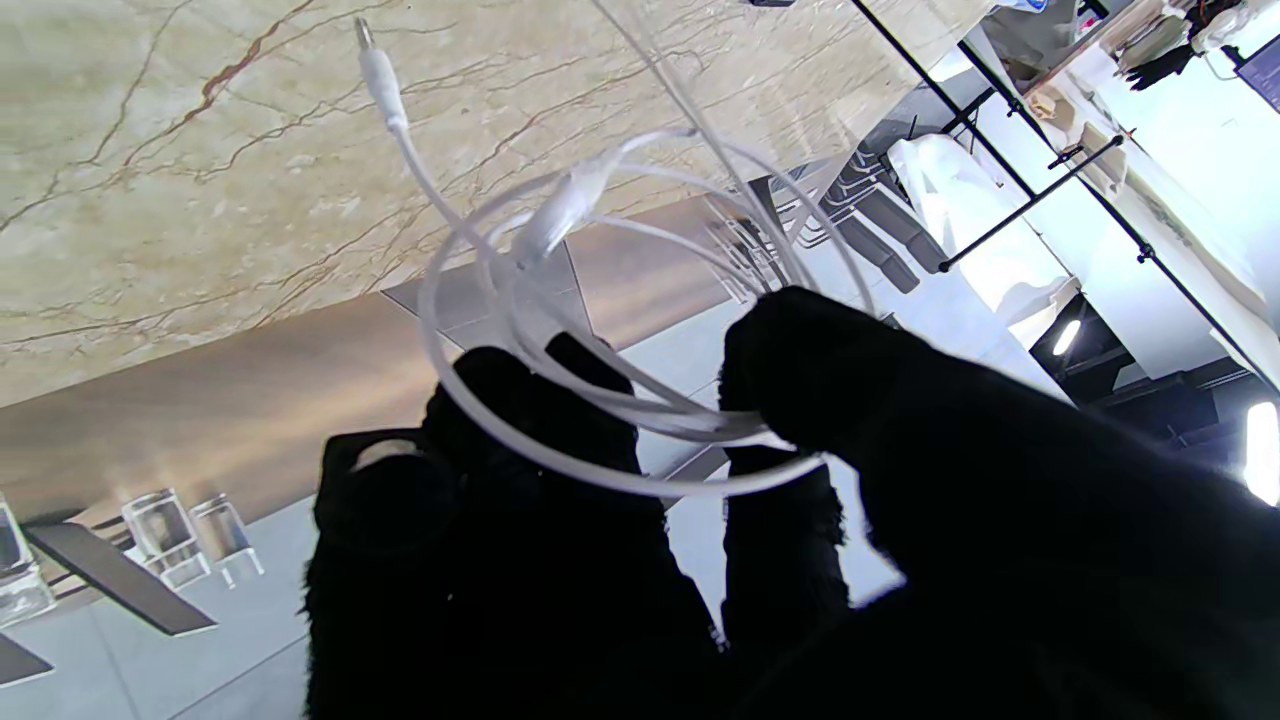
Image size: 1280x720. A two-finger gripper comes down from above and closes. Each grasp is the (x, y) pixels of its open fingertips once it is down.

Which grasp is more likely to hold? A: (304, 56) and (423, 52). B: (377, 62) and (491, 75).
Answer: A

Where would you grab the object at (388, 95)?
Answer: [[326, 68], [403, 64]]

